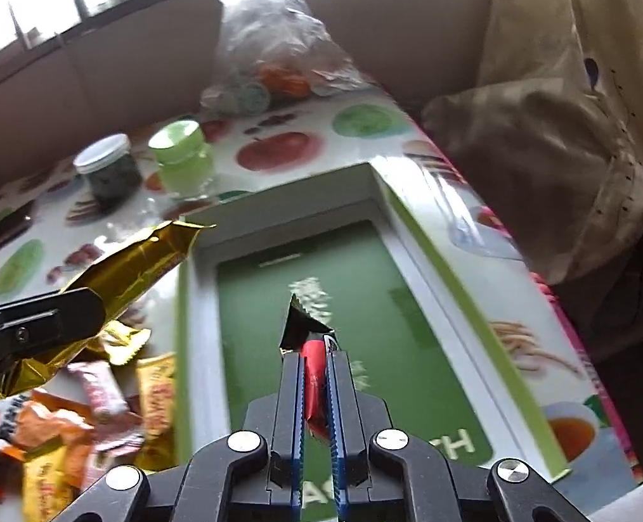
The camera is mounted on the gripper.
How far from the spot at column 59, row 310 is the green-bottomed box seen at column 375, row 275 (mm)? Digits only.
180
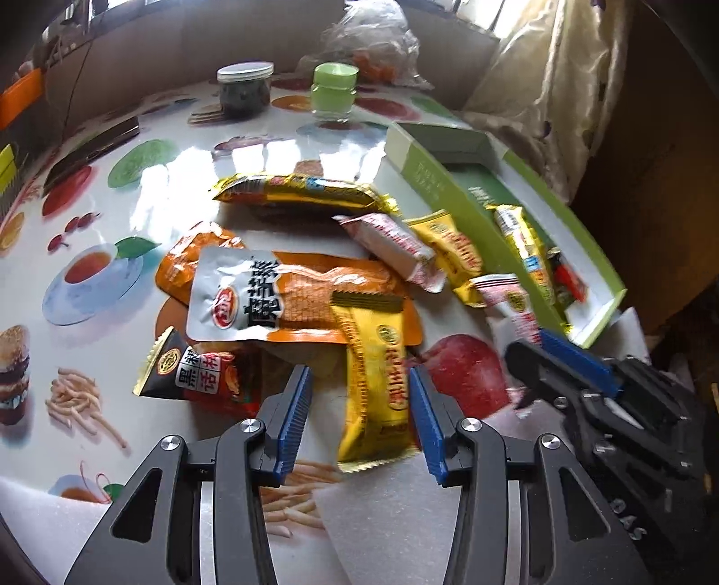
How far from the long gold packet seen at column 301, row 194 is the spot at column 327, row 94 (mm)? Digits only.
184
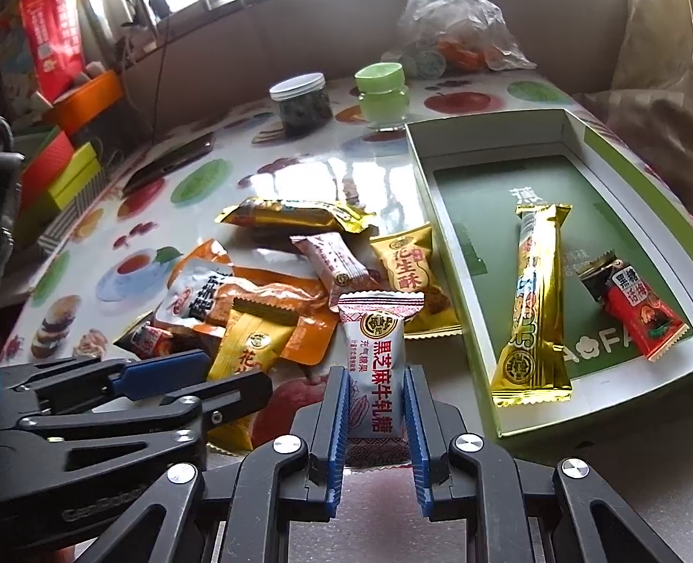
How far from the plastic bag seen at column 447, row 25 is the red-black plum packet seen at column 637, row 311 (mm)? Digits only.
459
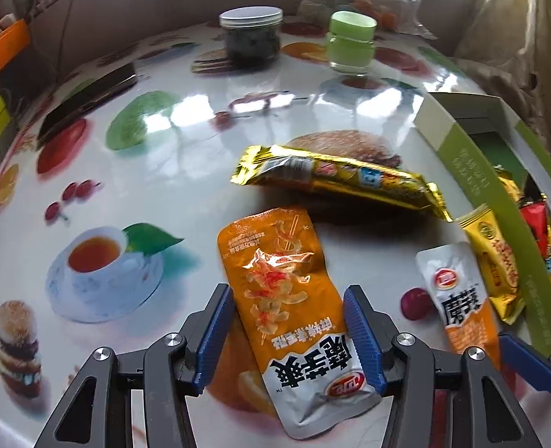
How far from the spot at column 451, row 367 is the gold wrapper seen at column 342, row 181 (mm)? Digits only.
106
